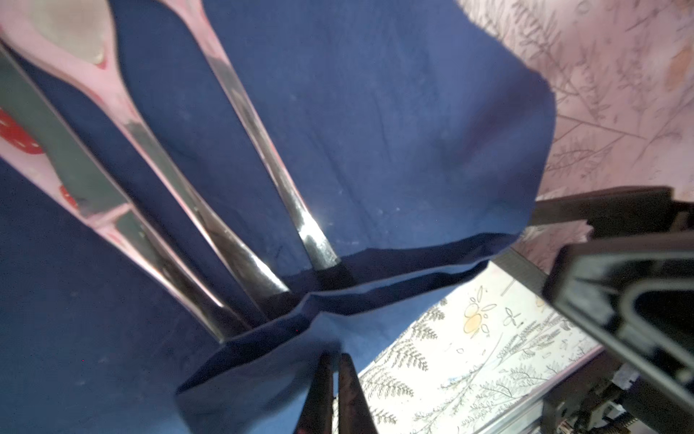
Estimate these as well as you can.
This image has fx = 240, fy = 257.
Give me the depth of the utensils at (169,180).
Around 6.5 cm.
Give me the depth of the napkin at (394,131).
Around 8.0 cm.
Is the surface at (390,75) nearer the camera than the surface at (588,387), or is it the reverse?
The surface at (390,75).
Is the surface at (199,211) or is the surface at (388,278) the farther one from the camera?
The surface at (388,278).
